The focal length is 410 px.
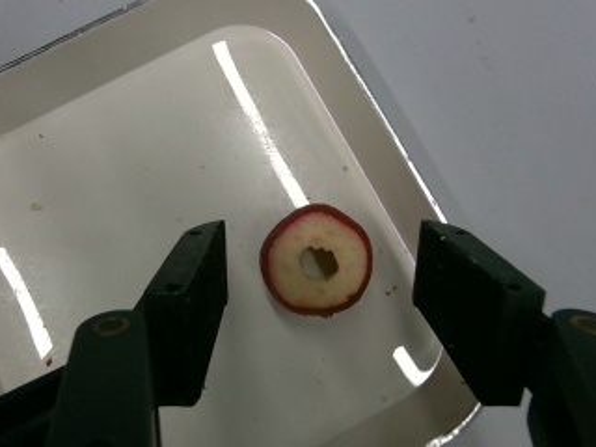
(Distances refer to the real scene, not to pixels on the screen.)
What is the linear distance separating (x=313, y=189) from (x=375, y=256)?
0.092 ft

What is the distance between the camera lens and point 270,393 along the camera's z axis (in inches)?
4.68

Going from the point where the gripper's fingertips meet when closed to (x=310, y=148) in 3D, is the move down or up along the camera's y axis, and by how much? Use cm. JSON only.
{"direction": "up", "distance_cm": 3.1}

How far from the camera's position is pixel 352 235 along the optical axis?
105 millimetres

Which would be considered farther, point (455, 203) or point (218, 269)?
point (455, 203)

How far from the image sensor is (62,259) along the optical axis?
123 mm

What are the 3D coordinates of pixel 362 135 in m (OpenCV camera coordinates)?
(0.019, -0.027, 0.123)

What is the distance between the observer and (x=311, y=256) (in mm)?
108

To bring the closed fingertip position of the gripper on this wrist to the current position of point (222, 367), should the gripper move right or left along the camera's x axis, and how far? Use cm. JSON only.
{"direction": "left", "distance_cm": 2.8}

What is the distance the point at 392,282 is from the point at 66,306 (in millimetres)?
100

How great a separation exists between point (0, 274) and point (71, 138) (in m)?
0.048

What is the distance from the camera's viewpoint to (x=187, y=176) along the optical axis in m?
0.127

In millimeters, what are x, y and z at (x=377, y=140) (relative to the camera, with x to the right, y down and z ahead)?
(23, -24, 119)

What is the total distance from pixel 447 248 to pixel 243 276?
62 millimetres

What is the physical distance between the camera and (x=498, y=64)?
138 mm

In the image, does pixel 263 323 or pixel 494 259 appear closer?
pixel 494 259

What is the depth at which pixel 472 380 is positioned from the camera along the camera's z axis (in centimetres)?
7.6

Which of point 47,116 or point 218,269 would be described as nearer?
point 218,269

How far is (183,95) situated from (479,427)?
138mm

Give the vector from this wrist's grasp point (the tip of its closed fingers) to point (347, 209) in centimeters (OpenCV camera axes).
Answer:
(1.0, -1.1, 1.4)

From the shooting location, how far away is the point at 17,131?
0.129 m

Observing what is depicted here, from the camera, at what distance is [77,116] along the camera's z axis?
0.130 m

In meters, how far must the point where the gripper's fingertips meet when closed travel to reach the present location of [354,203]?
0.023

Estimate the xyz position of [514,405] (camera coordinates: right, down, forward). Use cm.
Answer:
(3.8, 3.2, 7.2)

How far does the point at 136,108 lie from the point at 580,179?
5.75 inches
